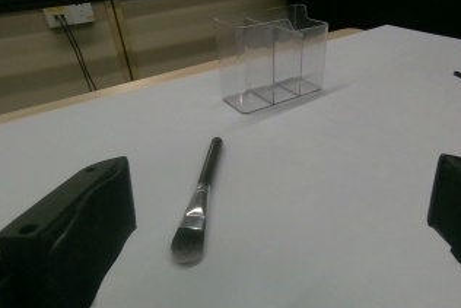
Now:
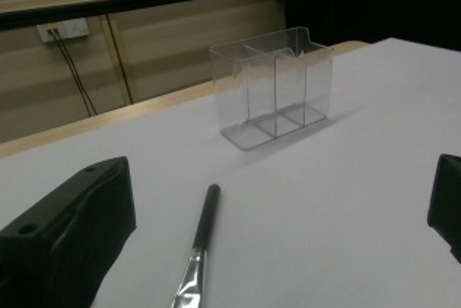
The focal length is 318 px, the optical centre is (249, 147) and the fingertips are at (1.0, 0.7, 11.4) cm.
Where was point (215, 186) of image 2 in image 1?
[217, 139]
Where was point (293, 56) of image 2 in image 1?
[292, 28]
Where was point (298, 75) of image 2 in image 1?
[295, 49]
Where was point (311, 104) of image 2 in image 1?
[307, 78]
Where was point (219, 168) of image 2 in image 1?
[221, 129]
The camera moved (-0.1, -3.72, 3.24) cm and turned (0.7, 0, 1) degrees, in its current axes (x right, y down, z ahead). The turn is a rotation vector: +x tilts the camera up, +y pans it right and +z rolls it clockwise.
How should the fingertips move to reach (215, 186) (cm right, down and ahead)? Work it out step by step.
Same point in image 1: (217, 139)
Lens distortion: small
Without the rotation = (217, 139) rotated by (-0.7, 0, -1) degrees = (217, 143)
Disparity in y = 143 − 186 = -43 px
Pixels from centre = 143 − 147 = -4 px
Depth = (focal length × move down − pixels from centre × move ahead) / disparity = (318 × (-3.72) − (-4) × 3.24) / (-43) = (-1182.96 − (-12.96)) / (-43) = -1170 / (-43) = 27.2 cm
Right of the camera = (x − centre x) × depth / focal length = (215 − 249) × 27.2 / 318 = -2.9 cm
Down from the camera = (y − centre y) × depth / focal length = (186 − 147) × 27.2 / 318 = 3.3 cm
Offset = (right, down, depth) − fingertips = (-2.9, 3.3, 27.2) − (1.0, 0.7, 11.4) = (-3.9, 2.6, 15.8) cm
Between the fingers? no
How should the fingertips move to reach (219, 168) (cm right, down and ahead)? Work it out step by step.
Same point in image 1: (221, 129)
Lens distortion: small
Without the rotation = (221, 129) rotated by (-0.7, 0, -1) degrees = (221, 133)
Disparity in y = 133 − 168 = -35 px
Pixels from centre = 133 − 147 = -14 px
Depth = (focal length × move down − pixels from centre × move ahead) / disparity = (318 × (-3.72) − (-14) × 3.24) / (-35) = (-1182.96 − (-45.36)) / (-35) = -1137.6 / (-35) = 32.5 cm
Right of the camera = (x − centre x) × depth / focal length = (219 − 249) × 32.5 / 318 = -3.1 cm
Down from the camera = (y − centre y) × depth / focal length = (168 − 147) × 32.5 / 318 = 2.1 cm
Offset = (right, down, depth) − fingertips = (-3.1, 2.1, 32.5) − (1.0, 0.7, 11.4) = (-4.1, 1.4, 21.1) cm
Between the fingers? no
